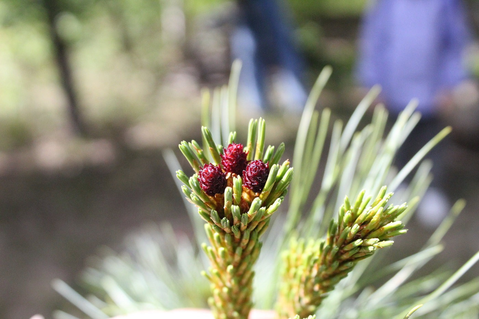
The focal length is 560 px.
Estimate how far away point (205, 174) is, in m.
0.167
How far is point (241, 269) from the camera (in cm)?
20.0
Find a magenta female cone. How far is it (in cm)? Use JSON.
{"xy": [211, 180], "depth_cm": 16.7}
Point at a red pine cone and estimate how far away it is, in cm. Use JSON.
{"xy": [256, 175], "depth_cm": 16.7}
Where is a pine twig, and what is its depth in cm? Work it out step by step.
Pixel: (335, 252)
Endpoints: (276, 306), (391, 195)
Apparent size = √((391 - 276)² + (306 - 195)²) = 160 px
True size ≈ 5.5 cm
Distance from the camera = focal length · true size / apparent size = 560 · 5.5 / 160 = 19.2 cm
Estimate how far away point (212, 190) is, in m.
0.169
